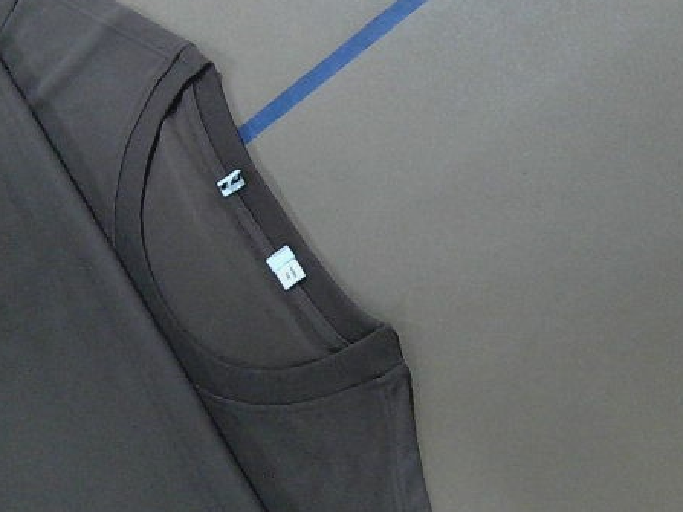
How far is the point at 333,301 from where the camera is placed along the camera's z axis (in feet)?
1.10

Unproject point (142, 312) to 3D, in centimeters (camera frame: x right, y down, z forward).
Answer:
(-10.2, 2.9, 37.3)

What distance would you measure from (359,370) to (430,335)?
0.04m

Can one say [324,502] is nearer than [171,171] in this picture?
Yes

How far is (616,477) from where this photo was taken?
280mm

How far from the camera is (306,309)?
1.114ft

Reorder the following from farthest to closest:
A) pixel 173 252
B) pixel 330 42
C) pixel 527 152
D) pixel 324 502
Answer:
pixel 173 252
pixel 330 42
pixel 324 502
pixel 527 152

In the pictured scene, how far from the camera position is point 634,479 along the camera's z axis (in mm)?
277

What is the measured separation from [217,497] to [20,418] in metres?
0.13

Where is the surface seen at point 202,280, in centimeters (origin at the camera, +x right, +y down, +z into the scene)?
(-7.0, 1.2, 36.3)

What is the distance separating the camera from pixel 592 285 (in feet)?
0.95

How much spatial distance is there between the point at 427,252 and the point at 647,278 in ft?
0.31

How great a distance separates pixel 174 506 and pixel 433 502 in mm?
131

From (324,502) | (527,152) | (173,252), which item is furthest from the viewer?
(173,252)

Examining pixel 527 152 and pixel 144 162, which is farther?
pixel 144 162

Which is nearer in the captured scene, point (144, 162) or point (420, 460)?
point (420, 460)

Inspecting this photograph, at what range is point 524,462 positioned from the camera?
29.5 centimetres

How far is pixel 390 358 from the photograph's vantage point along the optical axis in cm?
32.1

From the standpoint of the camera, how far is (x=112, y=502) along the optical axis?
14.56 inches

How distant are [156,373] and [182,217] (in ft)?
0.26

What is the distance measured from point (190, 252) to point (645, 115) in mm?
227

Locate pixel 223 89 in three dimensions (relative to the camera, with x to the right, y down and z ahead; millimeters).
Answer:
(-61, -87, 369)

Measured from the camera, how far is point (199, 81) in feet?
1.23
